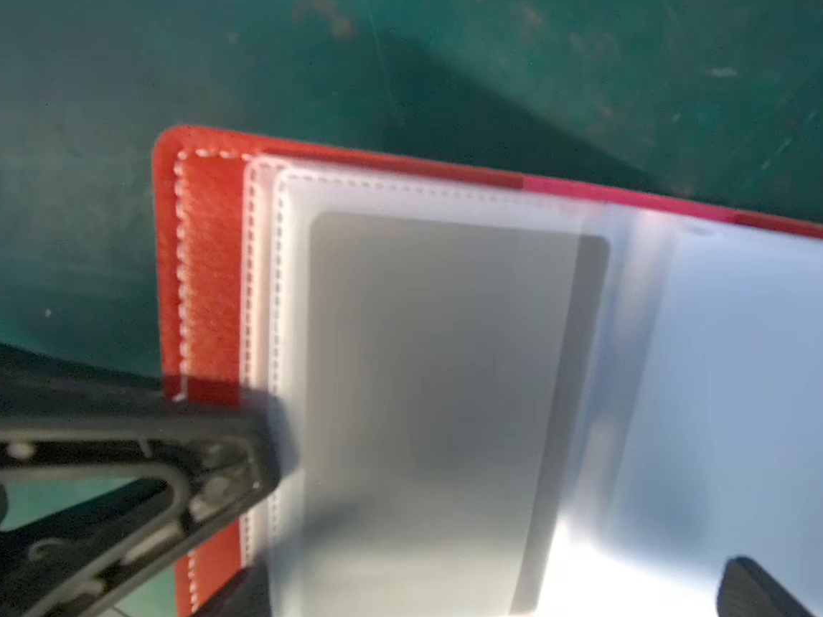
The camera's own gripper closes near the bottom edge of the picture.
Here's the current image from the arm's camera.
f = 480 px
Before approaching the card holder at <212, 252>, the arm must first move 4.4 centimetres left and 6.3 centimetres up.
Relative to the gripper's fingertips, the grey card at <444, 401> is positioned 0.6 centimetres left, 3.6 centimetres up and 1.4 centimetres forward.
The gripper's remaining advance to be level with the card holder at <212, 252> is 1.4 centimetres.
